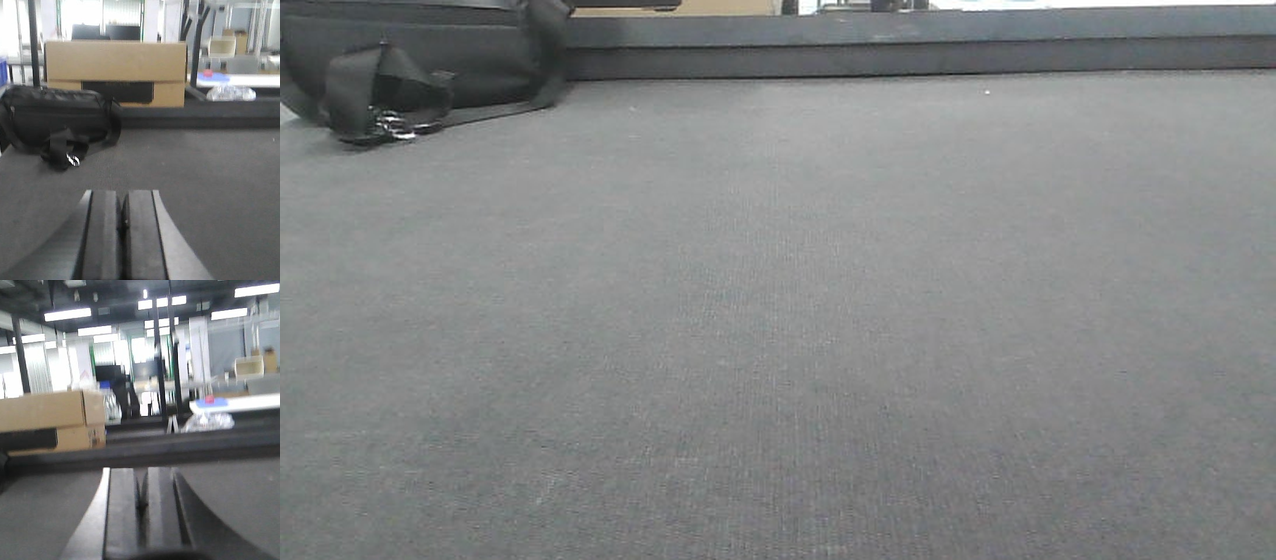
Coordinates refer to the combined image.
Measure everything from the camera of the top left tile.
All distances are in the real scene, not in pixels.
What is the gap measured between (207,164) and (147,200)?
639 mm

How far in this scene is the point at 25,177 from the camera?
62.2cm

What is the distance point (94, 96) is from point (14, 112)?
0.721 ft

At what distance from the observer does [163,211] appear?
0.101m

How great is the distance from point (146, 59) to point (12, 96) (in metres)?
0.421

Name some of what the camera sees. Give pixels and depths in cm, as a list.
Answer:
- black bag [54,120]: 76.4 cm

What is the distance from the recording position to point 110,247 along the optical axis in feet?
0.273

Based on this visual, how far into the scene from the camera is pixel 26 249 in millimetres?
418

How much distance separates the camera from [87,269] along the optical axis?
0.076 meters

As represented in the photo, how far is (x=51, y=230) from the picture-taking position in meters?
0.460

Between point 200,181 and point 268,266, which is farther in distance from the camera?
point 200,181

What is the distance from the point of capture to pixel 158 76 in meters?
0.929

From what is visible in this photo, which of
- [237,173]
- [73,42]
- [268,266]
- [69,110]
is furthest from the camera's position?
[73,42]

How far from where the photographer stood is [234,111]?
0.976 metres

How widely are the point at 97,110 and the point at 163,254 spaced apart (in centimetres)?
74.5

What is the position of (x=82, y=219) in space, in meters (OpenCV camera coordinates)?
(-0.019, 0.026, 0.093)

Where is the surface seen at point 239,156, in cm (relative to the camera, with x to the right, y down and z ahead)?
(25.9, 4.2, 78.1)

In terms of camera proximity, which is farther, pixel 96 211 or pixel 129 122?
pixel 129 122
